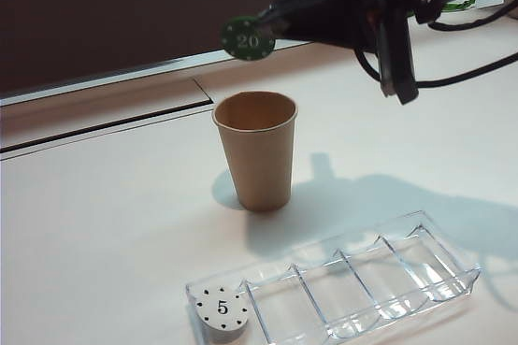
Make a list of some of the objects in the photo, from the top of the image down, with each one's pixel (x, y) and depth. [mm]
- brown paper cup: [256, 129]; 414 mm
- white poker chip: [223, 312]; 306 mm

